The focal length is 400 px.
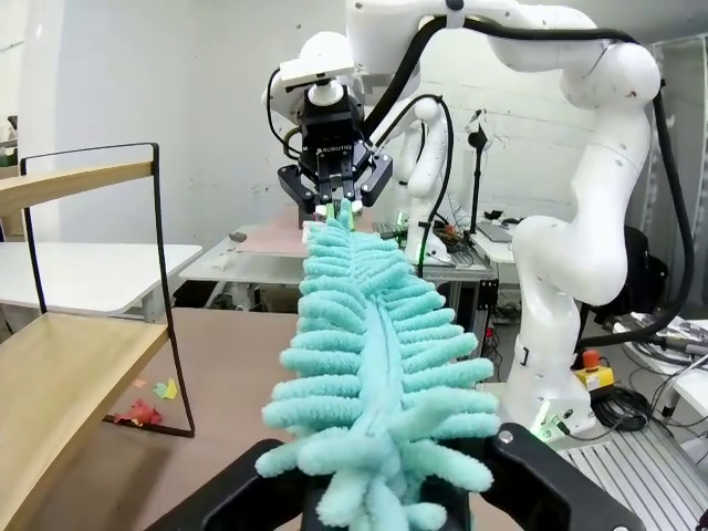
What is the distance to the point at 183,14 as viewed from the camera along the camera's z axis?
2.183m

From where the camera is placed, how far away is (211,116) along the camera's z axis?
9.219 ft

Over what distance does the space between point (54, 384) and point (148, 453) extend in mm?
185

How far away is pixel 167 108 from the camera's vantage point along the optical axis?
7.544 feet

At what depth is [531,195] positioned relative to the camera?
3.094 metres

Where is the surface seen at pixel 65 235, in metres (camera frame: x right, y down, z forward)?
(-1.318, -0.225, 1.424)

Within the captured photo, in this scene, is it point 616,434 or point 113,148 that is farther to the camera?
point 113,148

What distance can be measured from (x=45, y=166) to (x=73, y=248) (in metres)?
0.437

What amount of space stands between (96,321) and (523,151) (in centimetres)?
325.4

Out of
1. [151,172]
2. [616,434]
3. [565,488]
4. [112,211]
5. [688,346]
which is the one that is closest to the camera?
[565,488]

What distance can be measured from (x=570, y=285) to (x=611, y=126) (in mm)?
259

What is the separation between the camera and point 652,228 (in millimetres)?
2686

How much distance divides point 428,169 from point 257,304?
121.3 cm

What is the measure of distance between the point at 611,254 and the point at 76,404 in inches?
25.75

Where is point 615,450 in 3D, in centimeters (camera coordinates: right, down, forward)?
(47.3, 30.8, 59.6)

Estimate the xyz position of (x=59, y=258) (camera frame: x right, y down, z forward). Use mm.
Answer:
(-1107, -100, 1162)

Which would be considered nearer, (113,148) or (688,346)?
(688,346)

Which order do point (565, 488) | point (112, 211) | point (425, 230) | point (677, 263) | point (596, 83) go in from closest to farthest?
point (565, 488) → point (596, 83) → point (425, 230) → point (112, 211) → point (677, 263)

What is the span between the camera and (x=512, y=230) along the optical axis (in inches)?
86.23

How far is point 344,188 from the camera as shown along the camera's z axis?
38.5 centimetres

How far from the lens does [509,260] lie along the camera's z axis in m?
1.649

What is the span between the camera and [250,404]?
53.1 cm
